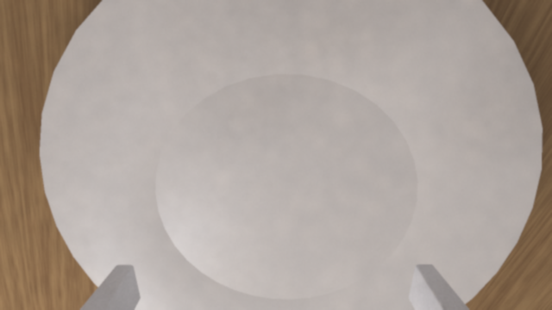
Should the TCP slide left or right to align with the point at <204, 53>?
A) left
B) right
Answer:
A
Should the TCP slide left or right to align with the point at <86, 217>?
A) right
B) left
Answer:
B
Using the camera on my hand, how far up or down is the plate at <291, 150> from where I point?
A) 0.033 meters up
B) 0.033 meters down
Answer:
A
